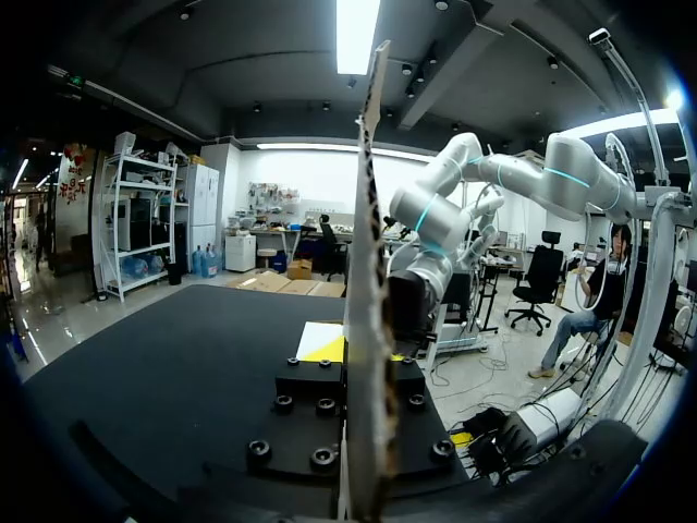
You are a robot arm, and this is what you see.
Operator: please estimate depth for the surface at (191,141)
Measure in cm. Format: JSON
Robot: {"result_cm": 378}
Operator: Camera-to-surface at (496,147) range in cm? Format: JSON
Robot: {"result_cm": 430}
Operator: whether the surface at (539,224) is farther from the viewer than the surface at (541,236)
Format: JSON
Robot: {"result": true}
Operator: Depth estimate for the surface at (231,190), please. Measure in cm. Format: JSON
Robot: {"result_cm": 445}
